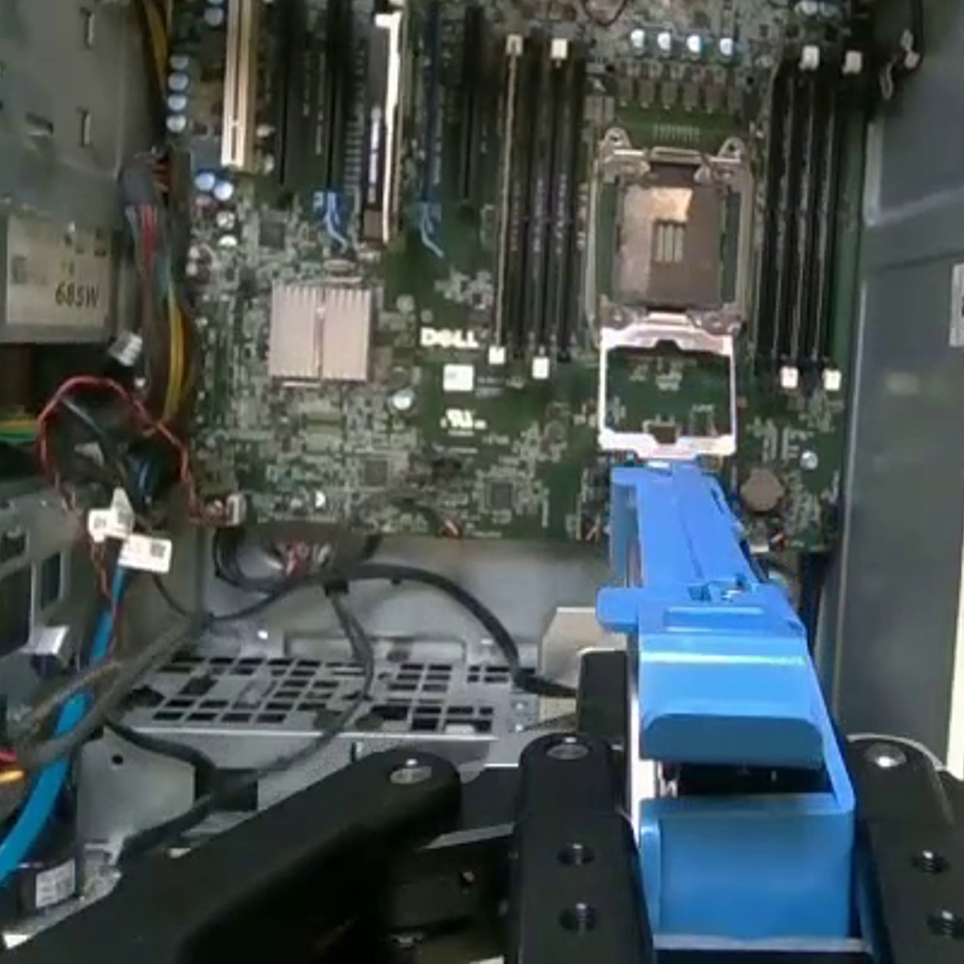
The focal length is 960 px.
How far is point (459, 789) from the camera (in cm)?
10.9
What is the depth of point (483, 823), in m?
0.108
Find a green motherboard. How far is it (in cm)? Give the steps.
Pixel: (526, 179)
Edge pixels: (193, 219), (853, 236)
Apparent span = √((853 − 193)² + (236 − 219)²) = 660 px
True span ≈ 31.1 cm
Distance from the camera = focal length × true span / apparent span = 960 × 31.1 / 660 = 45.2 cm
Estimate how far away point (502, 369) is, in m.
0.452
